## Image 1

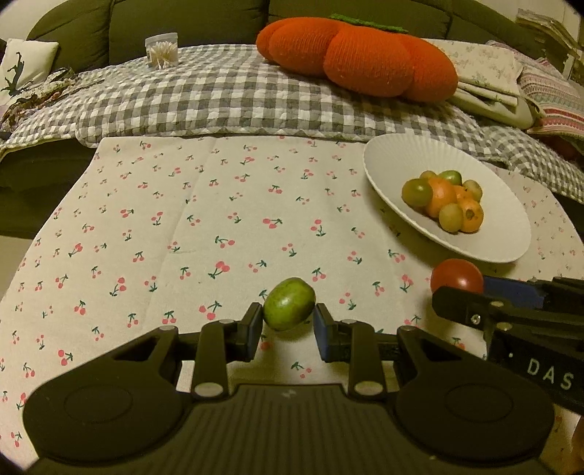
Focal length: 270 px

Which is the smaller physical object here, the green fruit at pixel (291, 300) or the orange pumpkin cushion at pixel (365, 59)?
The green fruit.
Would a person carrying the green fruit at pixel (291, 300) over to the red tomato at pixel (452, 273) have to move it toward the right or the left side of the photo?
Right.
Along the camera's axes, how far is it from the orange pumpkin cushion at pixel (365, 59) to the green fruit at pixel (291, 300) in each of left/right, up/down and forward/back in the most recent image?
Left 9.9 centimetres, down 27.0 centimetres, back 13.9 centimetres.
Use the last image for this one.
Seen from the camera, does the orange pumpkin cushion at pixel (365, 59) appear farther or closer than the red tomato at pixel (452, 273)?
Farther.
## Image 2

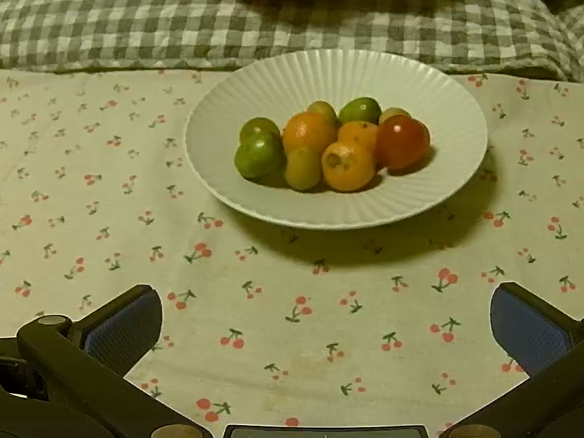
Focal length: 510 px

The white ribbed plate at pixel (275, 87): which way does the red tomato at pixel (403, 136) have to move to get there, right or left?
Left.
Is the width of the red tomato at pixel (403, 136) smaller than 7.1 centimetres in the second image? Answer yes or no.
Yes.
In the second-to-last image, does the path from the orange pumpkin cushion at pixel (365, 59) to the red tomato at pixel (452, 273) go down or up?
Down.
